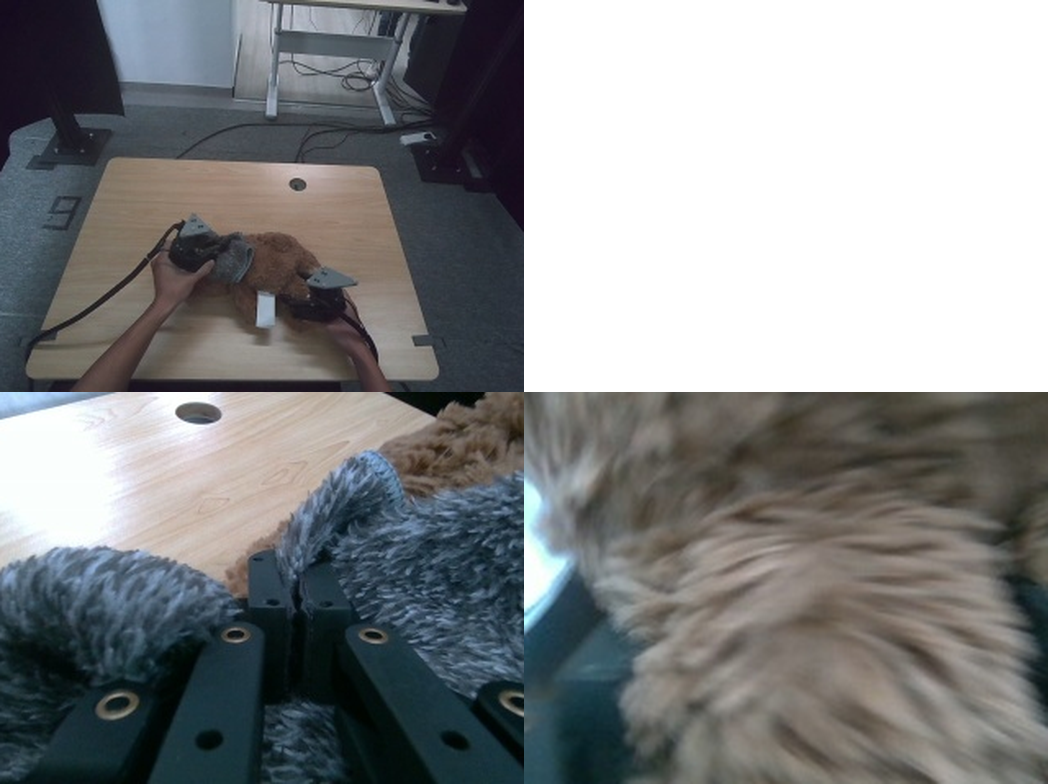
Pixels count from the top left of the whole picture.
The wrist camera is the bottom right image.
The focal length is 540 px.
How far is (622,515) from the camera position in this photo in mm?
87

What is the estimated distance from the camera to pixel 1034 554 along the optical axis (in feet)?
0.291

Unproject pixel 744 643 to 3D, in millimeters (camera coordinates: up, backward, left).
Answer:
(-8, -73, 6)

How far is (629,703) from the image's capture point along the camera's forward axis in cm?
7.3

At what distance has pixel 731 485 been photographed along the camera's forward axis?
0.269 ft

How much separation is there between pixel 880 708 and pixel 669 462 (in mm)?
47

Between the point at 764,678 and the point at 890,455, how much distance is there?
0.038 meters

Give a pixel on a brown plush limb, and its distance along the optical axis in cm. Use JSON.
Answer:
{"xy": [822, 569], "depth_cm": 7.6}

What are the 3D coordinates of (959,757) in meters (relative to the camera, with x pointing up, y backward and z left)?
(-0.022, -0.068, -0.022)

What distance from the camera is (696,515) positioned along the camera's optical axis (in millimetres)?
84

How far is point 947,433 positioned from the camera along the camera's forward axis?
7.8 centimetres

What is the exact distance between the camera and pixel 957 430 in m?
0.078

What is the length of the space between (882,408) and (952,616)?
3.1cm

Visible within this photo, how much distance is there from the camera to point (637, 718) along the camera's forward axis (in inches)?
2.83
